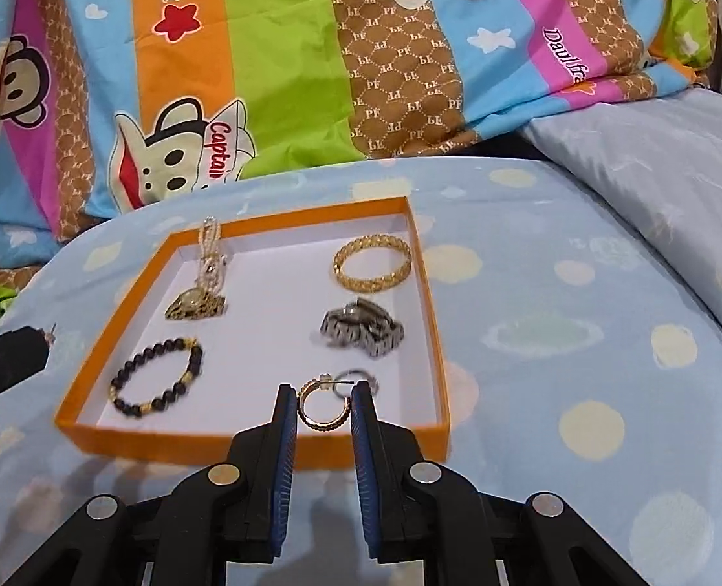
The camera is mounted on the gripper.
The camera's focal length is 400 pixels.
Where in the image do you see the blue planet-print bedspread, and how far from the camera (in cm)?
614,382, 17.5 centimetres
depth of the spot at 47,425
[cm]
19.9
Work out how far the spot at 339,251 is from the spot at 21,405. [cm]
27.9
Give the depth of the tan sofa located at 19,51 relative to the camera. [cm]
Tan sofa not found
